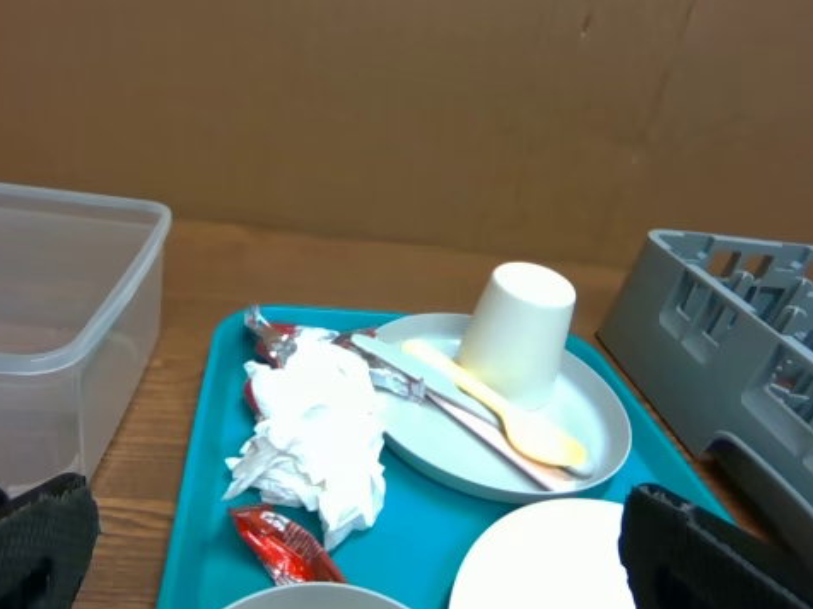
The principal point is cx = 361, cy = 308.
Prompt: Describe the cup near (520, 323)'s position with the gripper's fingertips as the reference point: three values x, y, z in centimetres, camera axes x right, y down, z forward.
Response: (10.6, -2.4, 26.9)

